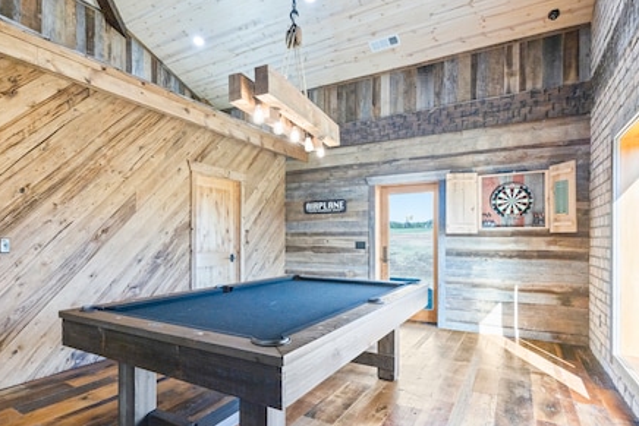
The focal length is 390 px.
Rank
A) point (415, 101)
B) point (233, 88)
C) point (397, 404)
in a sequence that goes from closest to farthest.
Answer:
point (233, 88) < point (397, 404) < point (415, 101)

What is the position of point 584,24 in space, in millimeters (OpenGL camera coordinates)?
(2686, 1929, -4738)

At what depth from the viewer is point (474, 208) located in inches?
201

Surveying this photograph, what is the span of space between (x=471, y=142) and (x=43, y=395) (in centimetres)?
516

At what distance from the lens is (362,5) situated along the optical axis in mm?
4466

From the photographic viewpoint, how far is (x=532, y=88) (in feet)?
16.2

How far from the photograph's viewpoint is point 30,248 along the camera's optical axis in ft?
9.42

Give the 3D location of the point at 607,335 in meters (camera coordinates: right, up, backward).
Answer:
(2.40, -1.07, -3.64)

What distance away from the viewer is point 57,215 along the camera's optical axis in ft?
10.1

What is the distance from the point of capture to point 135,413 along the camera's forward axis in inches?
73.7

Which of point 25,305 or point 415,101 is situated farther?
point 415,101

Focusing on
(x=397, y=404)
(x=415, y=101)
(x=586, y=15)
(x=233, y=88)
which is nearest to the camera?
(x=233, y=88)

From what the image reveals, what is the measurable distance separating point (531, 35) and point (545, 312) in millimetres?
3071

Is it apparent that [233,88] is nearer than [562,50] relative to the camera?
Yes

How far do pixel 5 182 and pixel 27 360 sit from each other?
4.73 feet

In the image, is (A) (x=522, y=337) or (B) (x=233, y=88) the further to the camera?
(A) (x=522, y=337)

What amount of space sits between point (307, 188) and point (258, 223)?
99 cm

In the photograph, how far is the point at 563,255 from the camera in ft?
15.5

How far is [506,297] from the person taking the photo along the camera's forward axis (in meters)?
4.91

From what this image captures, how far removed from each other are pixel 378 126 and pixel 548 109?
188cm

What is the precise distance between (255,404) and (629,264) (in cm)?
325

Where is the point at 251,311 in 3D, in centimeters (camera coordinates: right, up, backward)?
(-41, -58, -222)

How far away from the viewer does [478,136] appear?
5170 mm
